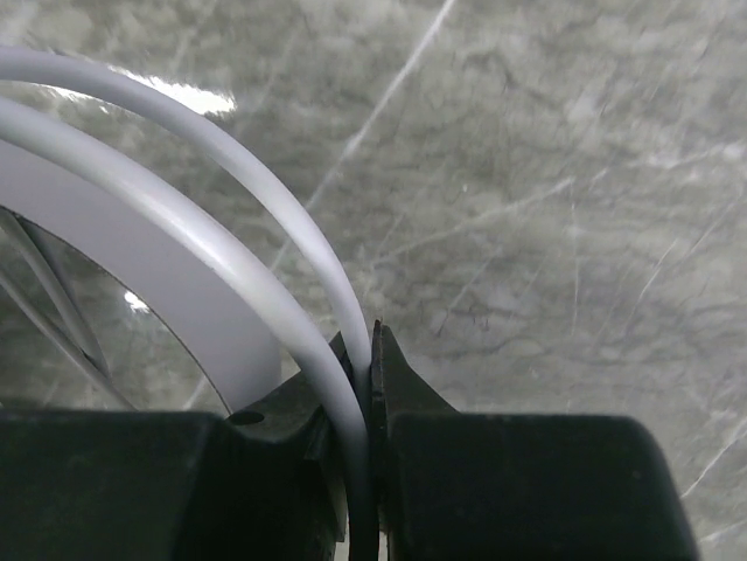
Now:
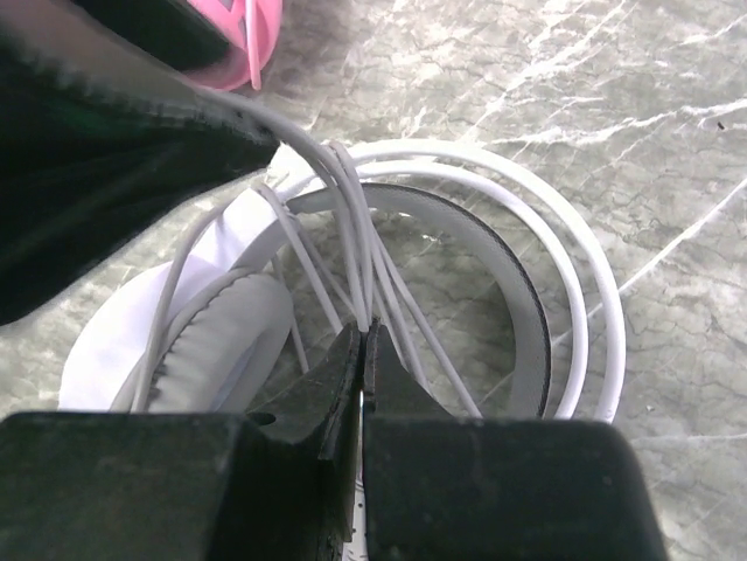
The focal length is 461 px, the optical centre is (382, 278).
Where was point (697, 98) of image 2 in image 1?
out of view
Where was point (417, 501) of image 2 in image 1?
on the gripper
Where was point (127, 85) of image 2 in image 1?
moved
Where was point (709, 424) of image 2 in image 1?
[522, 188]
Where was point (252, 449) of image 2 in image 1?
on the gripper
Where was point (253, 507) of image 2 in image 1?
on the gripper
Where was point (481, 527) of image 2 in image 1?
on the gripper
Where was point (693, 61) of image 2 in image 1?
out of view
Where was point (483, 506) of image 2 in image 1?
on the gripper
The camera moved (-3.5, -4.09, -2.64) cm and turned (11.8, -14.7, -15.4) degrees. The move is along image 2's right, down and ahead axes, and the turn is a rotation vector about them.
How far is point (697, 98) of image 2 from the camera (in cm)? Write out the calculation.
Match in image 1: out of view, so can't triangulate
Depth ≈ 20.8 cm
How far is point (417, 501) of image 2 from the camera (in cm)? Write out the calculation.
Match in image 1: it moves with the camera, so can't triangulate
Depth ≈ 3.0 cm
